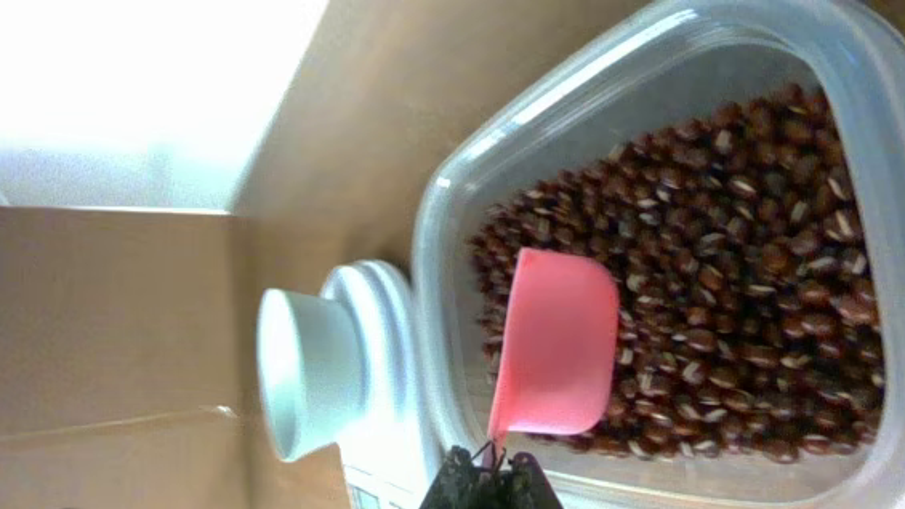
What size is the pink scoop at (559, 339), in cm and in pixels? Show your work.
Real size ≈ 3.9 cm
Edges: (545, 432), (573, 257)
Size in the image = sqrt((573 - 545)^2 + (432 - 257)^2) = 177 px
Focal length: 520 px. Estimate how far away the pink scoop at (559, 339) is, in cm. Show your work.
Depth = focal length * real size / size in the image = 520 * 3.9 / 177 = 11.5 cm
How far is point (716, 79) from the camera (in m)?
0.124
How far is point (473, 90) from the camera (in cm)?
30.5
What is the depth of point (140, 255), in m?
1.012
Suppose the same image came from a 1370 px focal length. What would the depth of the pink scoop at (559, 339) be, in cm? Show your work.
Depth = focal length * real size / size in the image = 1370 * 3.9 / 177 = 30.2 cm
